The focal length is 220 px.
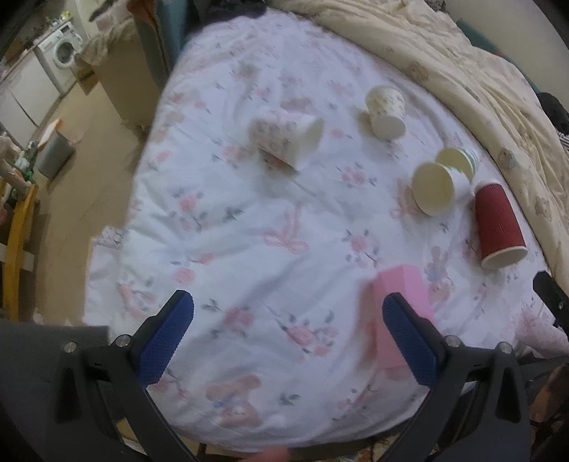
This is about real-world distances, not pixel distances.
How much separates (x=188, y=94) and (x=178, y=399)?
409 mm

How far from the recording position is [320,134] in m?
0.26

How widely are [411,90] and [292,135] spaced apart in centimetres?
37.7

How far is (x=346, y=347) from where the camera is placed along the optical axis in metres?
0.20

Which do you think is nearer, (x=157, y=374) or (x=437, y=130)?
(x=157, y=374)

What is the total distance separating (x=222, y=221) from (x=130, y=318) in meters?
0.14

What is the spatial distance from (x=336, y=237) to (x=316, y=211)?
1.48 inches

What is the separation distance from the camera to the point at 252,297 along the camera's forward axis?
207 millimetres

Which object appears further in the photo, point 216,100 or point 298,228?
point 216,100

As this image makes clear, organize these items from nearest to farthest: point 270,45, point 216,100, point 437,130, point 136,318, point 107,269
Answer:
point 136,318, point 216,100, point 437,130, point 270,45, point 107,269

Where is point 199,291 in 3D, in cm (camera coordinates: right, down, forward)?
(-8.2, 5.8, 20.0)

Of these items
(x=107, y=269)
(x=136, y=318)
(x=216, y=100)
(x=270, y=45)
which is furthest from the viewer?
(x=107, y=269)

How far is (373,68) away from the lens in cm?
39.1

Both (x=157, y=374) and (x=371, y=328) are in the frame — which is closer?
(x=157, y=374)

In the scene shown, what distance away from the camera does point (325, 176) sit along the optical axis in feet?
0.89

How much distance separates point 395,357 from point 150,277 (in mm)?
249

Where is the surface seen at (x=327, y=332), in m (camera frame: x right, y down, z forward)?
(0.042, 0.101, 0.203)

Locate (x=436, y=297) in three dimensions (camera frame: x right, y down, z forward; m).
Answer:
(0.188, 0.083, 0.221)

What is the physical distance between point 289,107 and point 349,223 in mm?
204

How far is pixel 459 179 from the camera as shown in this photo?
0.22m

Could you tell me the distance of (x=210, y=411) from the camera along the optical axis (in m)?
0.15

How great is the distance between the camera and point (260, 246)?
231mm

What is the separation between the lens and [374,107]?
284 millimetres
